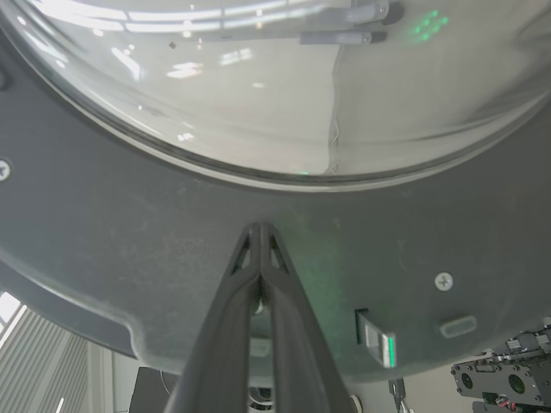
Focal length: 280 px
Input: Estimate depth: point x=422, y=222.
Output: 5.8 inches
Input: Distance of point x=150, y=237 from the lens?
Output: 5.0 inches
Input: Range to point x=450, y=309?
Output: 5.6 inches
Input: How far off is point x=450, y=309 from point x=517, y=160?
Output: 3.4 inches
